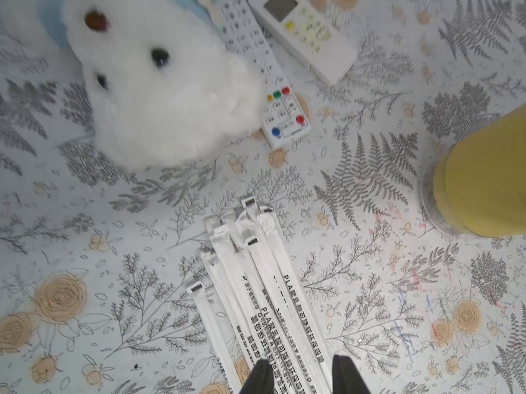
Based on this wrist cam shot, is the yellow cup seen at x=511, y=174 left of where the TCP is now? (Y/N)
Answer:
N
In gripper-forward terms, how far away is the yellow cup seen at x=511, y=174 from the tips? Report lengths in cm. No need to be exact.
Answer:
About 13 cm
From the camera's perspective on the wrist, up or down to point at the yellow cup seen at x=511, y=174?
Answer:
Up
